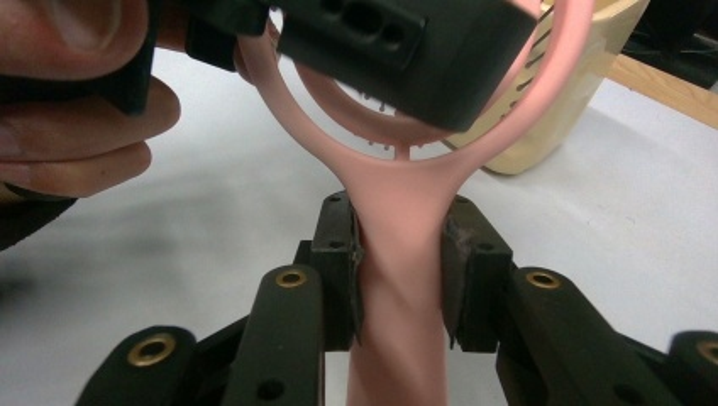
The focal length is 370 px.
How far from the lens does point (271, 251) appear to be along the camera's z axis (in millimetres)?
213

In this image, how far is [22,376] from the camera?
0.169 meters

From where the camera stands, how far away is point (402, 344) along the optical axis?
0.088 metres

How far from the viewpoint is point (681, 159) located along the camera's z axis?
26.6 cm

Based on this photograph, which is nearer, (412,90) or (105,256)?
(412,90)

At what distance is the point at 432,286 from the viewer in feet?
0.290

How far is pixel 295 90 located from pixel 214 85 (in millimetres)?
71

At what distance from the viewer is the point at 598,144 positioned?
27.5 cm

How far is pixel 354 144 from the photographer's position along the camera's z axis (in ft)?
0.872

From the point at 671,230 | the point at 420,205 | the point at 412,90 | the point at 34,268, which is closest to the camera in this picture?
the point at 412,90

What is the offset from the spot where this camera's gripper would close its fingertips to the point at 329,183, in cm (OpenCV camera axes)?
(-2.8, -1.9, 13.3)

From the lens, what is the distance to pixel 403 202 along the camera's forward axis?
8.3 centimetres

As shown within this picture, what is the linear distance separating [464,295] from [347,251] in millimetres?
25

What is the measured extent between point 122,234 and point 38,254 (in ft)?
0.147

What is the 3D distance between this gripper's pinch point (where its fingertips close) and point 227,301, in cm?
12.1

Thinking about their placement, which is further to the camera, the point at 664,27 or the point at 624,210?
the point at 664,27

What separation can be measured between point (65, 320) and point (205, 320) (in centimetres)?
7.1

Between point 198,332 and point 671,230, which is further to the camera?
point 671,230

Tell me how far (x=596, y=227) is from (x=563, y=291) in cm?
19.5

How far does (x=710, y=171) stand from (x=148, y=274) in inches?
14.75

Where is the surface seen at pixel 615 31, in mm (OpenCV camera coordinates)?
(127, -85, 181)

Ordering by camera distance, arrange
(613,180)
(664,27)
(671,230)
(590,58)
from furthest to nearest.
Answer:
(664,27)
(613,180)
(671,230)
(590,58)

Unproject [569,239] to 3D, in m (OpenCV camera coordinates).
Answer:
(0.128, 0.022, 0.221)

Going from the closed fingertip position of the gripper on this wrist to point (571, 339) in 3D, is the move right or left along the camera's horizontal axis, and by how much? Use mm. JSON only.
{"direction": "right", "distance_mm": 23}

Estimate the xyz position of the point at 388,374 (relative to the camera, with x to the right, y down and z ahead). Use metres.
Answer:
(0.007, 0.041, 0.088)

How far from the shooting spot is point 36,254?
0.209 metres

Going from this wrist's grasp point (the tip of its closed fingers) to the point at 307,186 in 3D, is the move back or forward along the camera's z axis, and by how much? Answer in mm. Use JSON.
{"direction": "forward", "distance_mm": 132}
